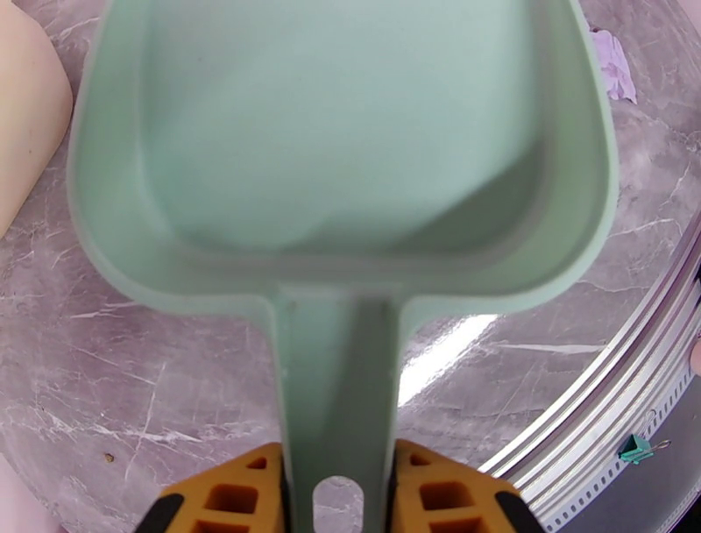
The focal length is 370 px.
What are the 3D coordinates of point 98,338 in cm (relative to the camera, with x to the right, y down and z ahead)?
(-17.9, 4.7, 22.2)

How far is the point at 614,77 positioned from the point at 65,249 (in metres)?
0.473

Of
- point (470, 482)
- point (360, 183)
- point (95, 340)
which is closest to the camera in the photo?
point (470, 482)

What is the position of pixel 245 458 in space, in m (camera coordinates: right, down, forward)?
(-0.023, 0.044, 0.079)

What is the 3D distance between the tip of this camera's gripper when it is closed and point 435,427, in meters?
0.172

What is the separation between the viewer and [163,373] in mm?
227

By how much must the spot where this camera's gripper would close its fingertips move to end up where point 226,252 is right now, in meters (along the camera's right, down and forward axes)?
(-0.034, -0.054, 0.006)

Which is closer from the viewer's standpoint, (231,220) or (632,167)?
(231,220)

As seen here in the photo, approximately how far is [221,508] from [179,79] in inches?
4.54

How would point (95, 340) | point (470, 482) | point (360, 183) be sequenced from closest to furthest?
point (470, 482)
point (360, 183)
point (95, 340)

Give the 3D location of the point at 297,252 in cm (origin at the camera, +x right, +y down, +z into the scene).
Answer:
(-1.2, -0.6, 9.7)

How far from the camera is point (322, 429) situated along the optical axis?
0.071m

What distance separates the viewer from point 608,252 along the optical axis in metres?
0.230

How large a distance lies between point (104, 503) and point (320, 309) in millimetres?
357

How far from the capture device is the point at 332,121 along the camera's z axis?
0.090 m

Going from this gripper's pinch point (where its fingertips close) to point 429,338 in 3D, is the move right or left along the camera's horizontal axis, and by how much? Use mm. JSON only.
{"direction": "right", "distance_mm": 54}

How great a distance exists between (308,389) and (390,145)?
2.44 inches

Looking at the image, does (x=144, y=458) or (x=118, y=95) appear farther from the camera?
(x=144, y=458)

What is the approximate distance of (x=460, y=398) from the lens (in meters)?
0.237

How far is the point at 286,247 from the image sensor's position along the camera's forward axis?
0.097 m

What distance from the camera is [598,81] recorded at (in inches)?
2.55

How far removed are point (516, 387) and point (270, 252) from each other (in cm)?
22.2

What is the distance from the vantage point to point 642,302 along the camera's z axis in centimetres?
23.8

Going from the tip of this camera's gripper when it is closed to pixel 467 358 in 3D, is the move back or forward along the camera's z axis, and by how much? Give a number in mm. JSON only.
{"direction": "forward", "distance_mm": 143}

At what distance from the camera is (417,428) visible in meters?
0.238

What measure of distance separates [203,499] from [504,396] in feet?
0.768

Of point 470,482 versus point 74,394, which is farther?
point 74,394
